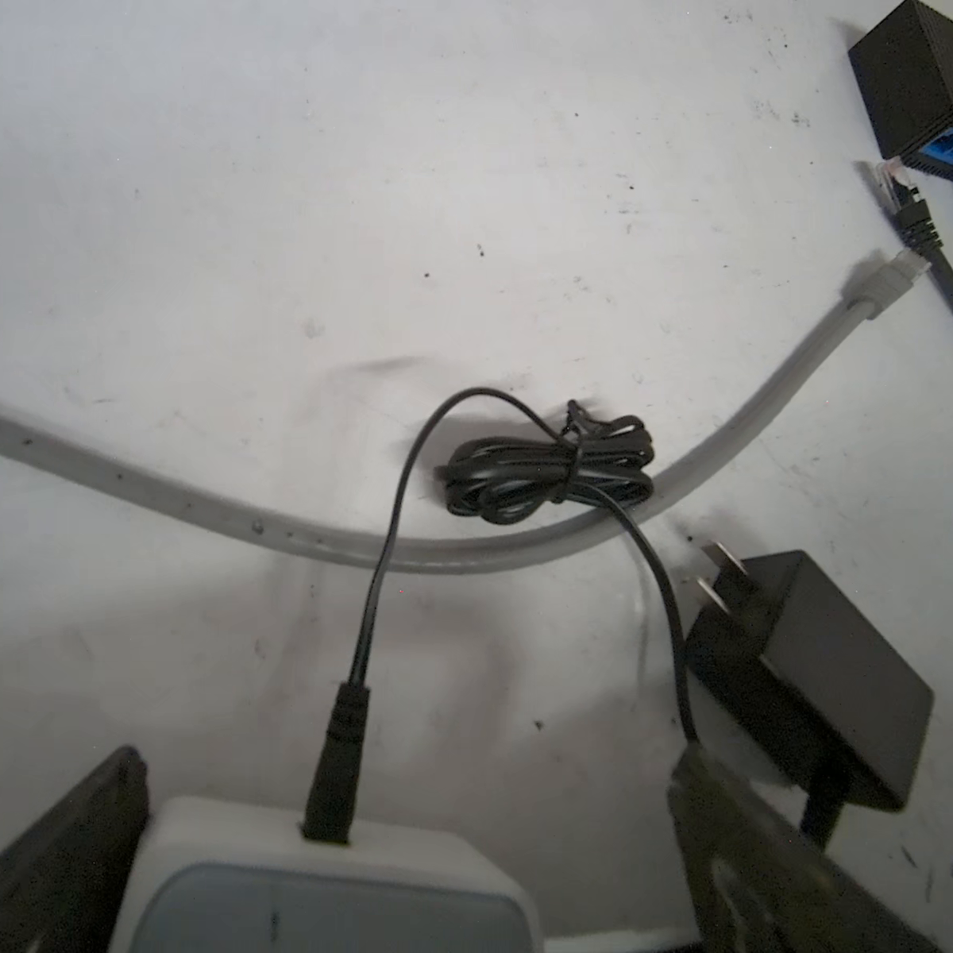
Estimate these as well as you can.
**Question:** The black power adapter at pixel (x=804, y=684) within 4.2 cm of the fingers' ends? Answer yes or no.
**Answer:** No

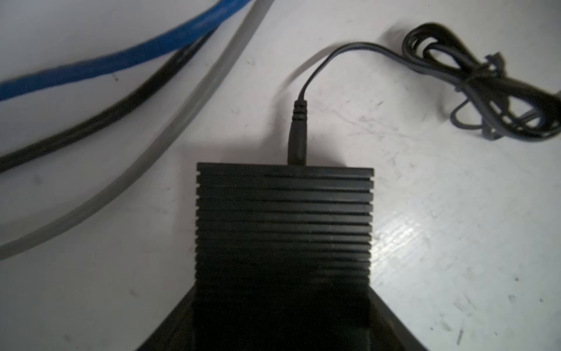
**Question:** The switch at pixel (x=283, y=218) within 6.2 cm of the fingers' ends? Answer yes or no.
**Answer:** Yes

